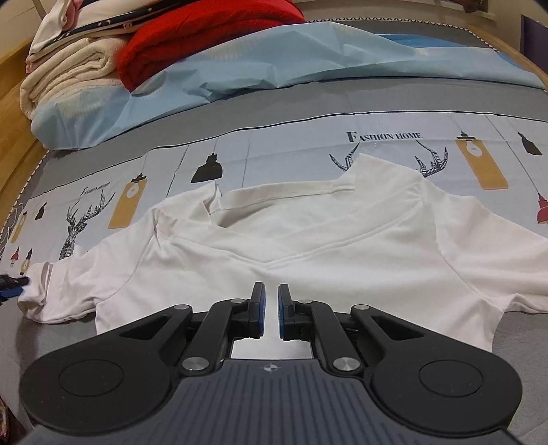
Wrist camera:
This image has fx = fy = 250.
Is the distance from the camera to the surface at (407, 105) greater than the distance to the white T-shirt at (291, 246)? Yes.
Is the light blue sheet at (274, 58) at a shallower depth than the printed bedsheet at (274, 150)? No.
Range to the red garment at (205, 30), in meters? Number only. 0.481
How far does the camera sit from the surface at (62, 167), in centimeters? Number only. 66.8
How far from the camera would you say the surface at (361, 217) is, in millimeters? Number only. 292
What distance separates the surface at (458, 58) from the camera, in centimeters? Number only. 43.9
